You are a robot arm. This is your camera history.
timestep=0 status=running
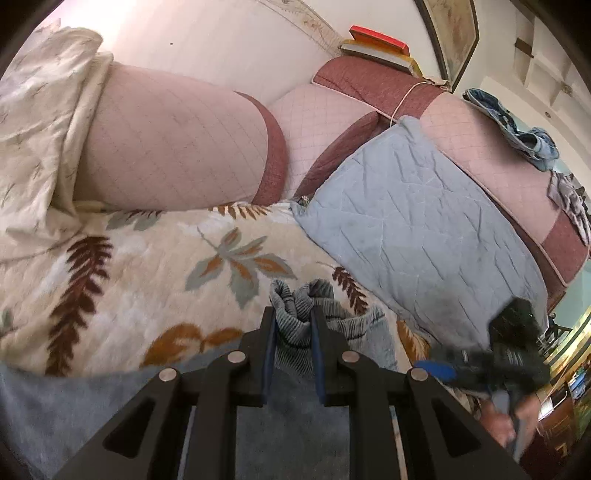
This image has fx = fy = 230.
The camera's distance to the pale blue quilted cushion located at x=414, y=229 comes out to thirty-nine centimetres.
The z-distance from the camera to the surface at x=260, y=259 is thirty-three centimetres.
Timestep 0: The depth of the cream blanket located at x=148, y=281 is twenty centimetres.
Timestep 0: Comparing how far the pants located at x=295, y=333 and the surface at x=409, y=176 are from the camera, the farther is the surface at x=409, y=176.
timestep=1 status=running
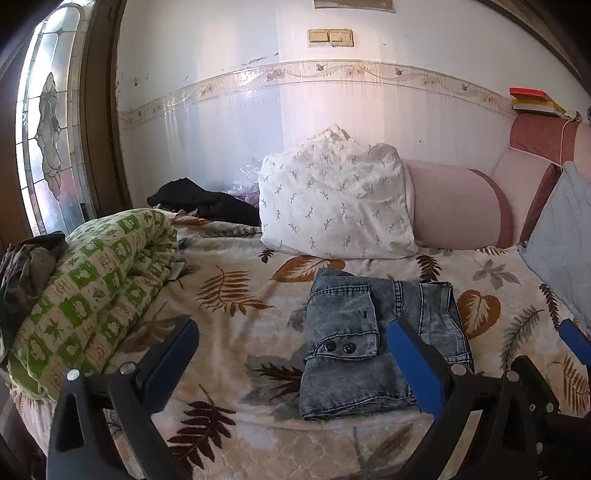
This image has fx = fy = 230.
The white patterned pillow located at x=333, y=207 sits forty-seven centimetres from the camera.
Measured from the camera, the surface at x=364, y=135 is seventy centimetres away.
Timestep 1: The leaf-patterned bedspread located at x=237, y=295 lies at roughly forty centimetres from the camera.
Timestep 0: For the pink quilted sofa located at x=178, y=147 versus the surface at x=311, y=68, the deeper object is the surface at x=311, y=68.
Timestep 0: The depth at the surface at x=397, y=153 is forty-one centimetres.
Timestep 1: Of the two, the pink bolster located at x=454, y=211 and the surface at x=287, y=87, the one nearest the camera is the pink bolster located at x=454, y=211.
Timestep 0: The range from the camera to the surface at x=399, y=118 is forty-four centimetres.
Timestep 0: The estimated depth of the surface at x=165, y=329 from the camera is eighteen centimetres.
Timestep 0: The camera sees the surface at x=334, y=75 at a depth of fifty-four centimetres.
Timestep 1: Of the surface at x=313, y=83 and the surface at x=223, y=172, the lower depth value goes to the surface at x=313, y=83.
